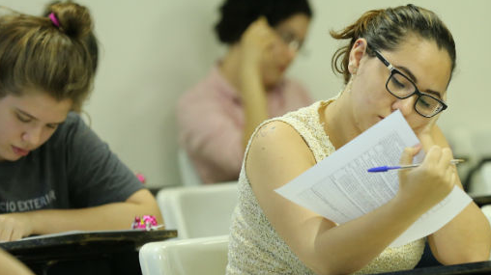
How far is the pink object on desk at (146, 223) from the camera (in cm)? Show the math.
Endpoints: (131, 225), (161, 225)
Real span: about 4.6 cm
Span in pixels = 161 - 131 = 30 px
Focal length: about 3800 px
Distance from the camera = focal length * real span / span in pixels = 3800 * 4.6 / 30 = 582.7 cm
